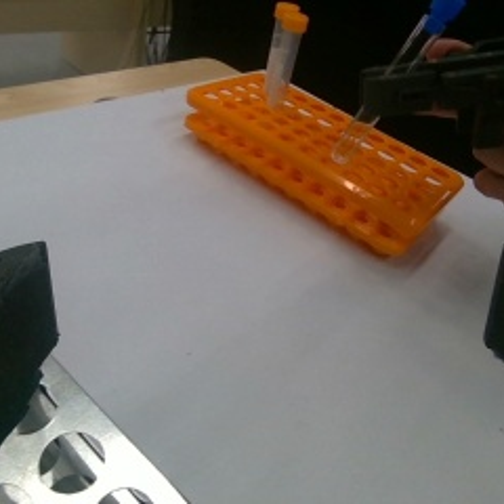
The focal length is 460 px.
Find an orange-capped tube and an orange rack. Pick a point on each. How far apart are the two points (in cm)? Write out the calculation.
Orange-capped tube: pixel (284, 53), depth: about 40.0 cm
Orange rack: pixel (324, 158), depth: about 37.7 cm
Offset across the image: about 10.2 cm
Depth offset = 40.0 - 37.7 = 2.3 cm
Straight-line distance = sqrt(offset across the image^2 + depth offset^2) = sqrt(10.2^2 + 2.3^2) = 10.5 cm
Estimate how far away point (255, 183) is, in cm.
41.6
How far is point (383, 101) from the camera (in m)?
0.28
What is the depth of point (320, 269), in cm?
34.4
